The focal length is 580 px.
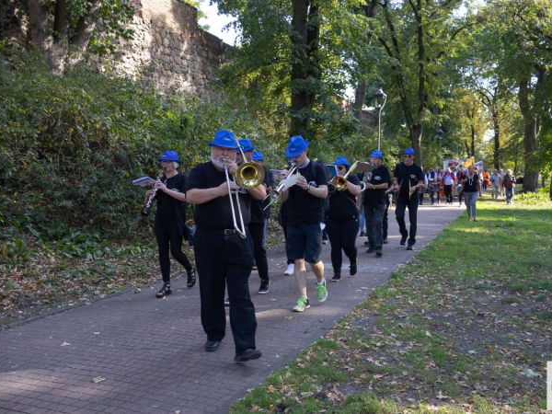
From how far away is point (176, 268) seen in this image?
1025 cm

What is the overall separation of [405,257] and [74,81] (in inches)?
286

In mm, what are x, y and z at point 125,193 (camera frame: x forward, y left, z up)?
(10889, 2825, 251)

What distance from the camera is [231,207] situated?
5.17m

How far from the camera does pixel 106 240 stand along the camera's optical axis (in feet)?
34.6

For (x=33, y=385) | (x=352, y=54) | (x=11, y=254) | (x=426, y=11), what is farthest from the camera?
(x=426, y=11)

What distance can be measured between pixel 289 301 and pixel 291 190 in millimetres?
1509

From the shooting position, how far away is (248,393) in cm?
454

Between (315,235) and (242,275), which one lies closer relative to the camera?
(242,275)

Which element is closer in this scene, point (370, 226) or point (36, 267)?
point (36, 267)

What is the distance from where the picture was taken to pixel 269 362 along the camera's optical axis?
208 inches

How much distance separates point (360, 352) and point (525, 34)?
933 inches

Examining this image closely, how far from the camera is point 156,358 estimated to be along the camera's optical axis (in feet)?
18.0

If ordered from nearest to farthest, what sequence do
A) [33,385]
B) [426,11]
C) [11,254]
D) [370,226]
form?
[33,385]
[11,254]
[370,226]
[426,11]

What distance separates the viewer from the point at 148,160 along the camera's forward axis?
1170 cm

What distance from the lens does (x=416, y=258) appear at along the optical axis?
1081cm

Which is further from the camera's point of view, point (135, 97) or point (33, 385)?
point (135, 97)

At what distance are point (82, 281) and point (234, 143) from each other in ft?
15.0

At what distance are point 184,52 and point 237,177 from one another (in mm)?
16078

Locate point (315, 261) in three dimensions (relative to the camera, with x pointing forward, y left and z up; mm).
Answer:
(7143, -486, -680)

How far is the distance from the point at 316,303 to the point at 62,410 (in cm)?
380

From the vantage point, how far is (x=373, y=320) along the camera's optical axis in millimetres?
6636

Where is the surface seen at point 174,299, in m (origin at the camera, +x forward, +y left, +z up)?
(7.92, 1.39, -1.27)
